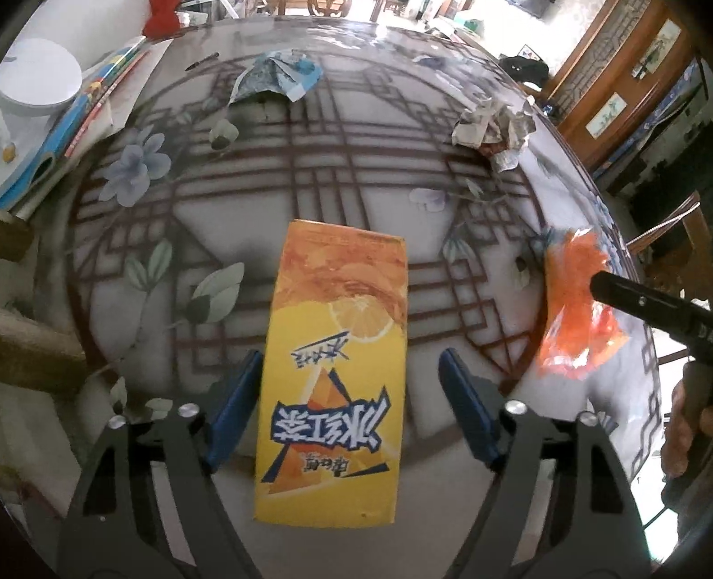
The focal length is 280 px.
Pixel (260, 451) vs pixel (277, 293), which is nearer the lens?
Pixel (260, 451)
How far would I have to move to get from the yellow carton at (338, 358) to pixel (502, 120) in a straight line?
9.5 inches
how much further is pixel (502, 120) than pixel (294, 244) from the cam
2.9 inches
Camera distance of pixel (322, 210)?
6.7 inches
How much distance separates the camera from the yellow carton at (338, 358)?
4.1 inches
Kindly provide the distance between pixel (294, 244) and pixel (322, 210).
2.5 inches
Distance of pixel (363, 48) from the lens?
11.4 inches
